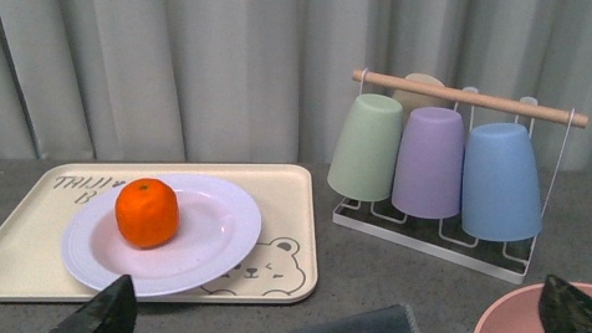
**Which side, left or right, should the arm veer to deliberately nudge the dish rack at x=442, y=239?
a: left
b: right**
b

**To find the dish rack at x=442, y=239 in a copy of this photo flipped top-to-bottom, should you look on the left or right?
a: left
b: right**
b

